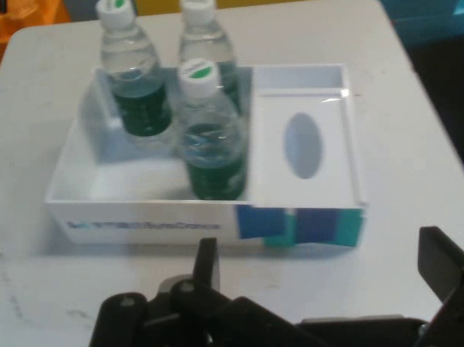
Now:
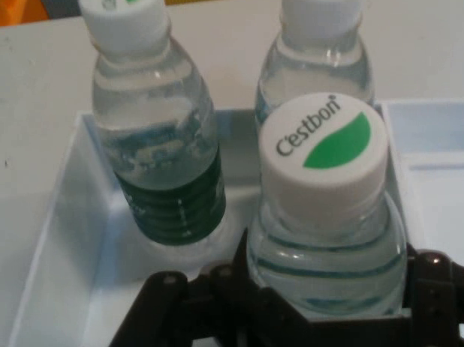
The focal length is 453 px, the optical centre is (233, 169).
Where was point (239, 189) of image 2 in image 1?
hidden
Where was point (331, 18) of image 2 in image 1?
[200, 16]
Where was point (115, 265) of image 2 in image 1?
[111, 154]
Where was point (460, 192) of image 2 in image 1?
[281, 105]
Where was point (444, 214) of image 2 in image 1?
[270, 114]
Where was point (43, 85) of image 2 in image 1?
[71, 60]
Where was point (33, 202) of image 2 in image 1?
[65, 124]
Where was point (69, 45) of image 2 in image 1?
[87, 37]
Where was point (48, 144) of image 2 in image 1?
[74, 94]
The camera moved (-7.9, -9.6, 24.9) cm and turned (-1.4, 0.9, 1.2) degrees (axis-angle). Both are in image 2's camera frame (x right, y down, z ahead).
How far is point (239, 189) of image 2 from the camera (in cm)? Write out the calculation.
In image 1: hidden, so can't triangulate
Depth by eye: about 34.4 cm
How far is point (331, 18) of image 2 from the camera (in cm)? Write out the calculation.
In image 1: (200, 16)
Lens distortion: small
Corrected for the turn = (200, 16) rotated by (1.4, -0.9, -1.2) degrees = (189, 4)
Shift in x = 189 - 331 = -142 px
Pixels from centre = 189 - 233 = -44 px
Depth = (focal length * move right - pixels from centre * move ahead) / shift = (453 * (-7.9) - (-44) * 24.9) / (-142) = (-3578.7 - (-1095.6)) / (-142) = -2483.1 / (-142) = 17.5 cm
